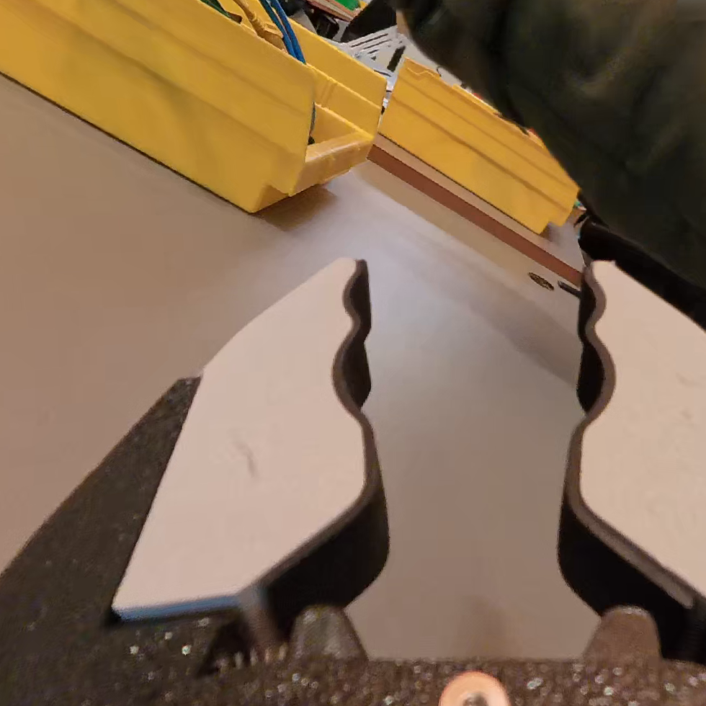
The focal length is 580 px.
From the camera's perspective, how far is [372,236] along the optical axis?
1.567 ft

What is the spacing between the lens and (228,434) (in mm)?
87

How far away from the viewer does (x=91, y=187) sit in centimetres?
33.6

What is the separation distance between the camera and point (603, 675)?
0.163ft

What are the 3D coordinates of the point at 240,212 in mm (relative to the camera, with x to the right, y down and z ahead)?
(-67, -93, 397)

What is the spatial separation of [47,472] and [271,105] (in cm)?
24.9

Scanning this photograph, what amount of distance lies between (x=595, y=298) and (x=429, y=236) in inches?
18.21

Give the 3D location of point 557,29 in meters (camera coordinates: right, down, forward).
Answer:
(0.118, -0.186, 0.304)

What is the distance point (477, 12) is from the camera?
31.7cm

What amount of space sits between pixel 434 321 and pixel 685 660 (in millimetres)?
336

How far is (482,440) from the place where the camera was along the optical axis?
0.973ft

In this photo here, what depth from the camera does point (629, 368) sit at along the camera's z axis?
85 millimetres

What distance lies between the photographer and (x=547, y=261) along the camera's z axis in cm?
68.6

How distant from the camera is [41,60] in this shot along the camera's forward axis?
15.25 inches

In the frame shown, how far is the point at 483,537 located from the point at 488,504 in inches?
0.80

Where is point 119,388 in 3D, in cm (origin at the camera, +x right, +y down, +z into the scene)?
(-7.7, 1.1, 22.6)
